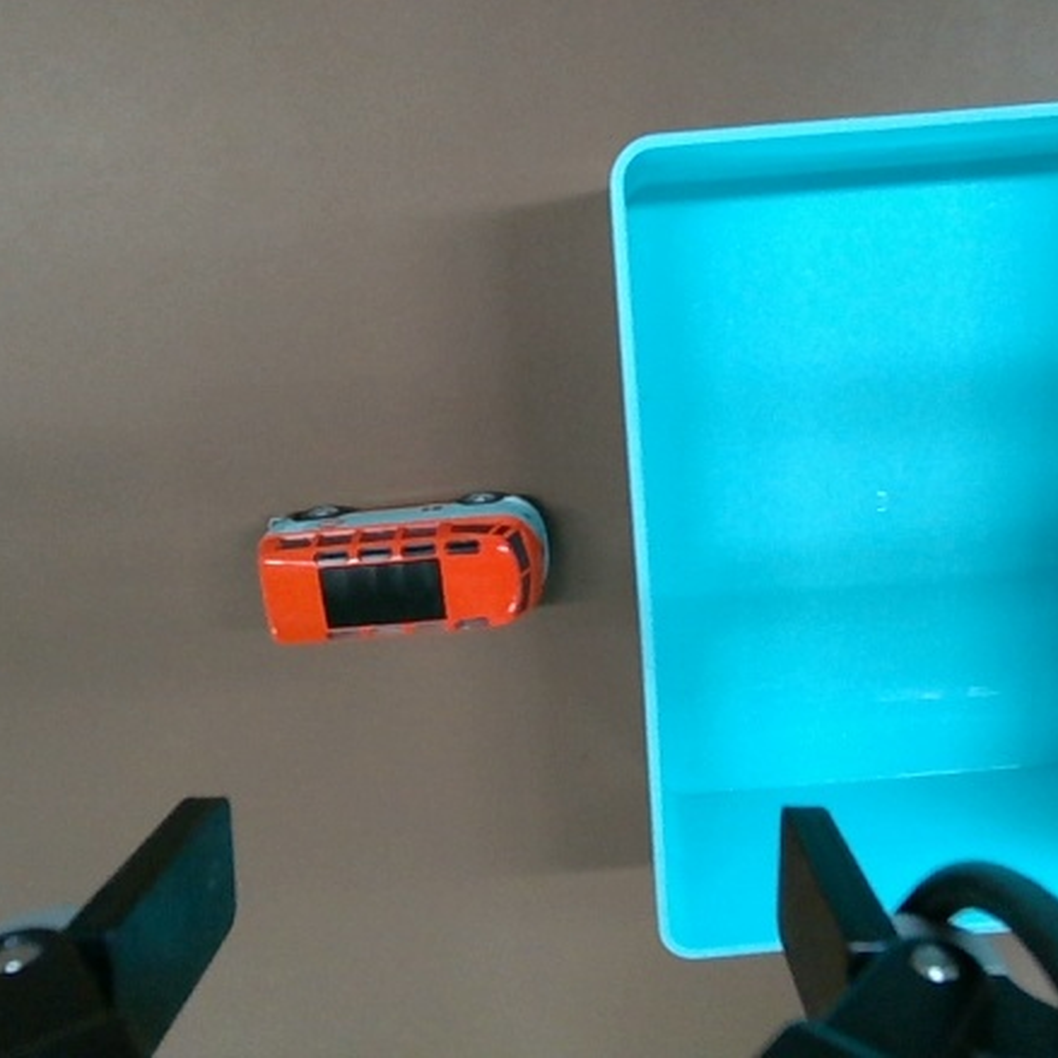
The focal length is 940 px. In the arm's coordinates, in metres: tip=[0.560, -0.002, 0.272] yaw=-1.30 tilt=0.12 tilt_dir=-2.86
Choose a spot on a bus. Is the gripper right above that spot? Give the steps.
Bus: at (403, 579)
Spot straight below the gripper: (544, 471)
Error right in the image ~ -0.058 m
Error up in the image ~ -0.033 m
Image right, in the arm's axes = (cos(yaw), sin(yaw)) = (cos(-1.30), sin(-1.30)) = (0.267, -0.964)
Image up, in the arm's axes = (-sin(yaw), cos(yaw)) = (0.964, 0.267)
Move = error right * image right + error up * image up = -0.058 * (0.267, -0.964) + (-0.033) * (0.964, 0.267) = (-0.047, 0.047) m
New position = tip + move = (0.560, -0.002) + (-0.047, 0.047) = (0.513, 0.045) m
Length of the move = sqrt((-0.047)**2 + 0.047**2) = 0.066 m
Lined up (within 0.02 m)? 0.066 >= 0.02, so no
